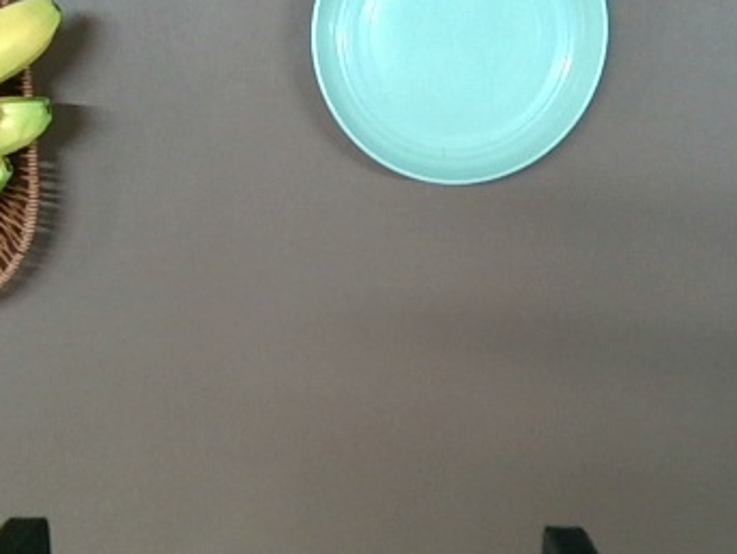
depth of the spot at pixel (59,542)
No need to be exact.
0.68 meters
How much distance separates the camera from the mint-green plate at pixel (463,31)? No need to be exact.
0.57 meters
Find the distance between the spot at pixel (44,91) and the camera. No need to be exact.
0.58 meters
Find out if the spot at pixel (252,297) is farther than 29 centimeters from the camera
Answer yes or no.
yes
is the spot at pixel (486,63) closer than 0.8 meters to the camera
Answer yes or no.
yes
